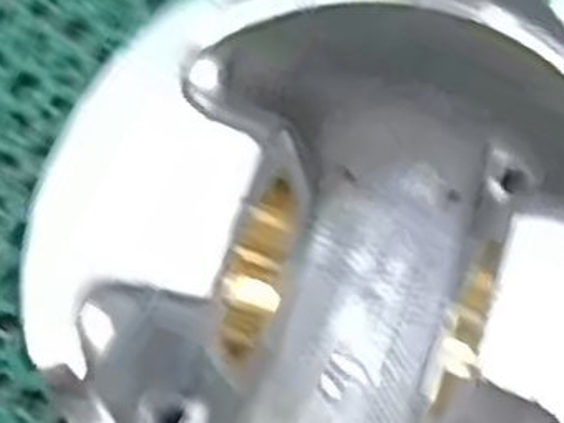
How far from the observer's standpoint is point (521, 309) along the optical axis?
0.584 ft

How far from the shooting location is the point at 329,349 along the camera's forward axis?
0.23 metres

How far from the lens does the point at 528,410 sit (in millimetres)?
174

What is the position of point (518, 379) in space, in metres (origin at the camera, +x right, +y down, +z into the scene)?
(0.039, 0.028, 0.174)

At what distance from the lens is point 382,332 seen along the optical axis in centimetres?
23.6

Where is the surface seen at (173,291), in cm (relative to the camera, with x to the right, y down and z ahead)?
(-1.8, 1.4, 18.4)

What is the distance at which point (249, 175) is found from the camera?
0.625ft

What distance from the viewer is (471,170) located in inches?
9.13

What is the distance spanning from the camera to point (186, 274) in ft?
0.61

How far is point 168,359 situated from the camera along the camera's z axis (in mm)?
191

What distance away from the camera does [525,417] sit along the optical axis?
0.571ft
